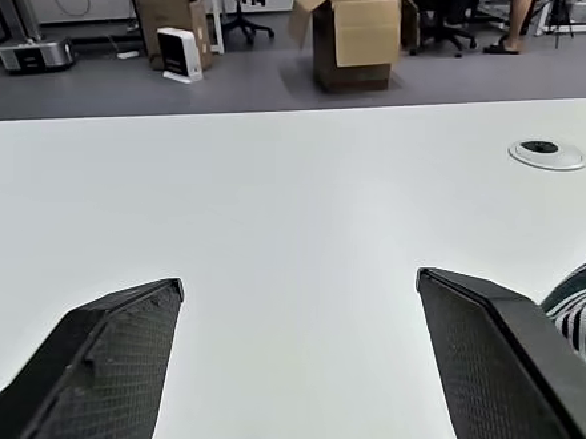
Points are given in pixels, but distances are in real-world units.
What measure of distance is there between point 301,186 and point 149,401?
0.297 m

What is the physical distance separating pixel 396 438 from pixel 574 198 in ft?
0.906

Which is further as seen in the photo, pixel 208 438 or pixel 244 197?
pixel 244 197

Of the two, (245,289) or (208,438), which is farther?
(245,289)

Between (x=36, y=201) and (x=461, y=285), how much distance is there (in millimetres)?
380

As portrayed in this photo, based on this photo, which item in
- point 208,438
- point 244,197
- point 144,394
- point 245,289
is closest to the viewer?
point 144,394

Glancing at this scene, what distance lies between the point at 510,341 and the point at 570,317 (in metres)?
0.119

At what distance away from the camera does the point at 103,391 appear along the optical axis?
0.061 meters

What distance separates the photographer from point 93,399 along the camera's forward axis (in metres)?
0.058

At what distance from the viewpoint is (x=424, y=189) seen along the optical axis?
359mm

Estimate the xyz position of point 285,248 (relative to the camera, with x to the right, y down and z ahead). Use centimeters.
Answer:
(-0.5, 2.1, 29.3)

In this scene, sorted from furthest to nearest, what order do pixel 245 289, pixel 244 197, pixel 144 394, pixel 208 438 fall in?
pixel 244 197
pixel 245 289
pixel 208 438
pixel 144 394

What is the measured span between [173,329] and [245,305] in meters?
0.152

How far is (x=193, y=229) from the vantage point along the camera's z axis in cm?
31.6

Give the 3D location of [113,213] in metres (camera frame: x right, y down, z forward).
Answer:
(-0.153, -0.005, 0.337)

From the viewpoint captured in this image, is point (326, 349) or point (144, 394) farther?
point (326, 349)

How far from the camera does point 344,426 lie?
0.179 meters

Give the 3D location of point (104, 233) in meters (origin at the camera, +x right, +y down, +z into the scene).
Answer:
(-0.151, 0.011, 0.314)

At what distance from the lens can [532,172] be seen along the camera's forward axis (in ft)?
1.255

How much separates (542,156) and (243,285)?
12.44 inches

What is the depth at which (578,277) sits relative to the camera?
0.186m

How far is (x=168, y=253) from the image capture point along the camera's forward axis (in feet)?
0.954

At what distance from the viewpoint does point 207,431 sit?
0.582 feet
